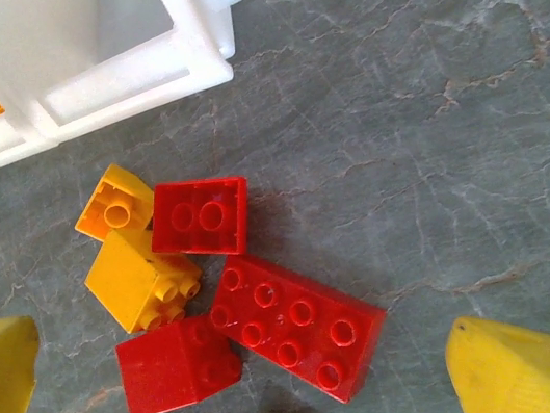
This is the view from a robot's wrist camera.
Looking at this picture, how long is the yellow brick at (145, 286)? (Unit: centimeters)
Roughly 4.9cm
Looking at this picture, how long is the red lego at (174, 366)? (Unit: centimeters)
Roughly 4.8cm
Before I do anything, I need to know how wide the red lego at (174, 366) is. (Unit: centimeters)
Roughly 3.1cm
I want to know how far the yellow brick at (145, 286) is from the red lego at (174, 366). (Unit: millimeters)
Roughly 35mm
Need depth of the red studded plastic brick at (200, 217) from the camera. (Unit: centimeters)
Roughly 17.7cm
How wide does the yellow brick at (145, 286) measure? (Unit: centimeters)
Roughly 3.4cm
